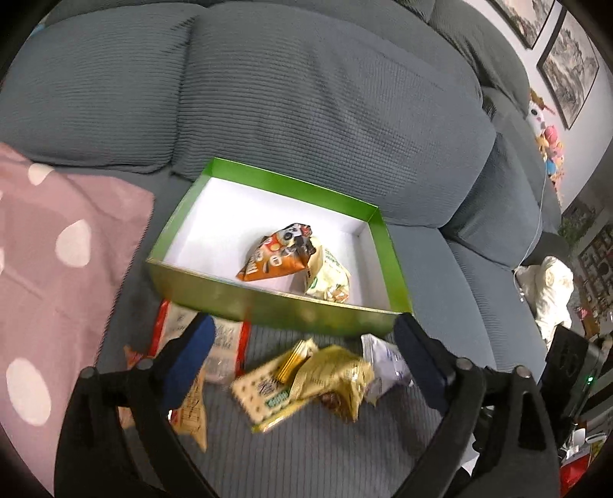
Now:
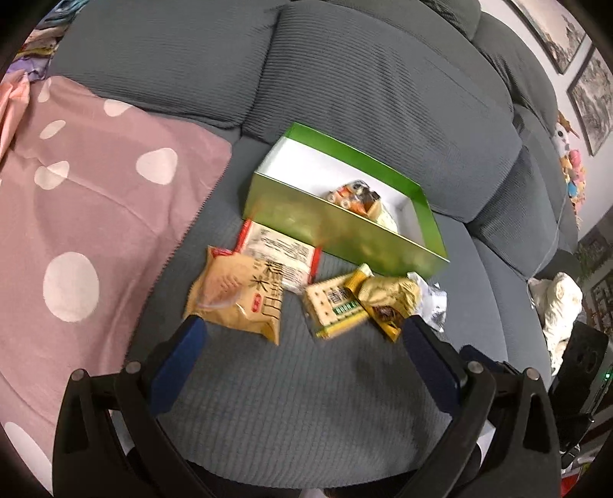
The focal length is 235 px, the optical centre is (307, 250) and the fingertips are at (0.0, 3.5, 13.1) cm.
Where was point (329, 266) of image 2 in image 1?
[262, 342]
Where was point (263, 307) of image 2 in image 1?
[181, 420]
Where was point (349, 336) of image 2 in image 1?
[290, 425]
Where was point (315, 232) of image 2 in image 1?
[240, 308]
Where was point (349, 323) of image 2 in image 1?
[287, 413]
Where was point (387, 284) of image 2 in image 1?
[323, 375]
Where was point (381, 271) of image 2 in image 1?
[329, 333]
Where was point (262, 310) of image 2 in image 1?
[180, 423]
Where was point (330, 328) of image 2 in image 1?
[265, 423]
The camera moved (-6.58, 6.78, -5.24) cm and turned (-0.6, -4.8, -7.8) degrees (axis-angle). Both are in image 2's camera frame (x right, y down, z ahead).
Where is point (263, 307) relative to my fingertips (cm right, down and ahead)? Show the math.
In image 1: (181, 420)
Lens distortion: too large to triangulate
Estimated depth ≈ 19.0 cm
Right of the camera = (x - centre x) * depth / focal length = (263 - 307) * 19.0 / 235 = -3.6 cm
Down from the camera = (y - centre y) * depth / focal length = (307 - 250) * 19.0 / 235 = 4.6 cm
Offset = (right, down, depth) - fingertips = (-3.6, 4.6, 19.0) - (0.0, 3.5, 13.1) = (-3.6, 1.1, 5.9) cm
Between the fingers? no
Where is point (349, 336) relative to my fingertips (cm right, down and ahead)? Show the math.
In image 1: (290, 425)
Lens distortion: too large to triangulate
Estimated depth ≈ 23.6 cm
Right of the camera ≈ 4.5 cm
Down from the camera ≈ 9.2 cm
Offset = (right, down, depth) - fingertips = (4.5, 9.2, 23.6) - (0.0, 3.5, 13.1) = (4.5, 5.7, 10.5) cm
Between the fingers? no
